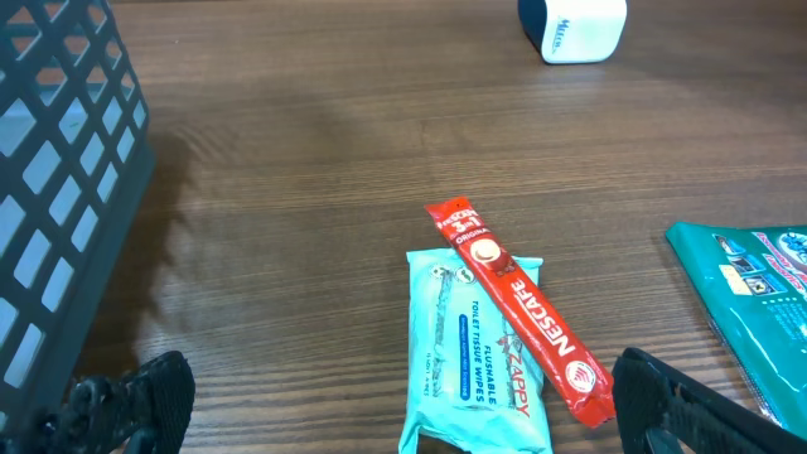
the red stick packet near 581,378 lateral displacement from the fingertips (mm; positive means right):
87
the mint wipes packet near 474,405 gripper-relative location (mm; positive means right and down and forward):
(33, 84, 63)
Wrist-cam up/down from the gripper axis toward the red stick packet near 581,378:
down
